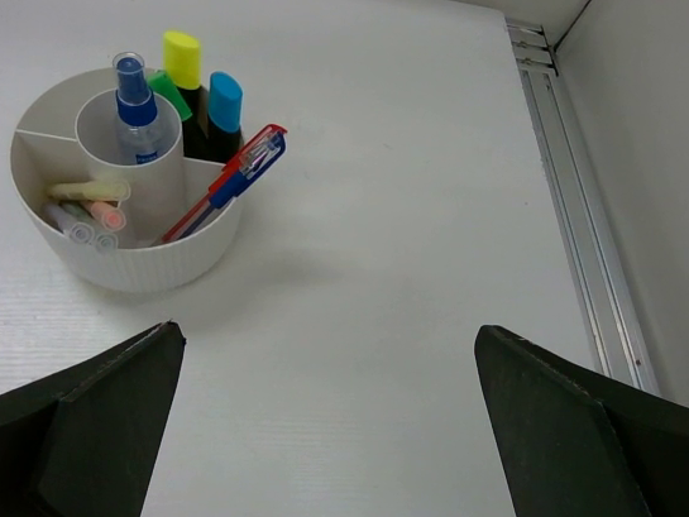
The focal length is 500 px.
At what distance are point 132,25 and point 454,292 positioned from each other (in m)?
0.403

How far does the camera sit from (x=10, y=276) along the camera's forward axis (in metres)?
0.353

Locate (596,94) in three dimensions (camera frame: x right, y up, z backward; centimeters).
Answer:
(31.4, 20.5, -63.2)

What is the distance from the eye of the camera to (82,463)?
90 millimetres

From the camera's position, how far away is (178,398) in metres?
0.347

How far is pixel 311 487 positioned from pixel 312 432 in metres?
0.037

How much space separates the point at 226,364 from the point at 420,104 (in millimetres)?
339

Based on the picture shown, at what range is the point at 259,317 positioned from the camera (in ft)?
1.275

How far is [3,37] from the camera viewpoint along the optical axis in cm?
43.8

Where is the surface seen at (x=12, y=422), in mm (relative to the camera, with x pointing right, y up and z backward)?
(-51, -25, -74)

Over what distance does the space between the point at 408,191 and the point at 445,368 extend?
0.559 ft

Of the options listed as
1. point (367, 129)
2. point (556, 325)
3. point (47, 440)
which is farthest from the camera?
point (367, 129)

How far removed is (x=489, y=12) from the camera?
637 millimetres

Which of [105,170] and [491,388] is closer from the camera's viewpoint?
[491,388]

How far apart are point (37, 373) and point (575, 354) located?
0.433 meters

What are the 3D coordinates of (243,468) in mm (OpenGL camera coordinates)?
(-70, -145, -339)

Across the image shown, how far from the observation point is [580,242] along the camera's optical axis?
1.696ft

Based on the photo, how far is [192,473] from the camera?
0.329m

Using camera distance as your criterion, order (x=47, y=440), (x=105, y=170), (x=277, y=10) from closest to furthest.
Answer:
(x=47, y=440) → (x=105, y=170) → (x=277, y=10)

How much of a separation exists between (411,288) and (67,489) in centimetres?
36.6

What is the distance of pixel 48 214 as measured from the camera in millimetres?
307

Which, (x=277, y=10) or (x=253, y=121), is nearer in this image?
(x=253, y=121)
